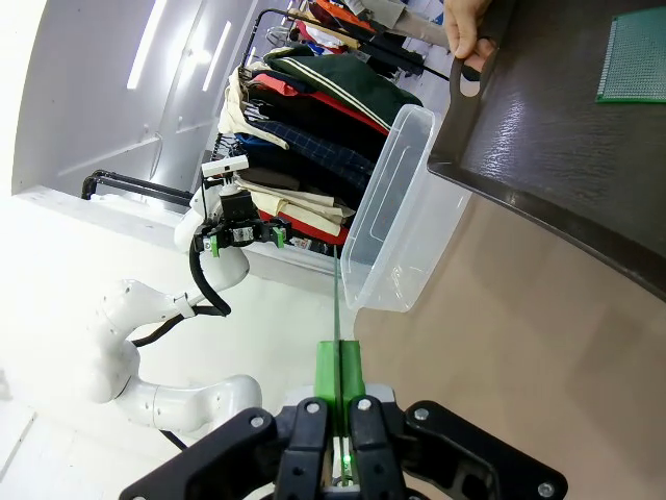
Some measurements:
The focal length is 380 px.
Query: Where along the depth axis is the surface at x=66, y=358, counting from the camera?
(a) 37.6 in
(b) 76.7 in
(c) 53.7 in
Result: b
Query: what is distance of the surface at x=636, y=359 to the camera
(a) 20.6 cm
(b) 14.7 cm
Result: a
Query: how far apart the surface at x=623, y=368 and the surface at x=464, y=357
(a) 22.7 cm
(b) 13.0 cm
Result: a
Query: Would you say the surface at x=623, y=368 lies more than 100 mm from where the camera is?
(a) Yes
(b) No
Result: a
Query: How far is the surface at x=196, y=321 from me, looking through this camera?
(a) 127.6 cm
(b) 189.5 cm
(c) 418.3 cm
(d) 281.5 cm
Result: b
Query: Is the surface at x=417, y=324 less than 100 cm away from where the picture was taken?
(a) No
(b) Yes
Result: b
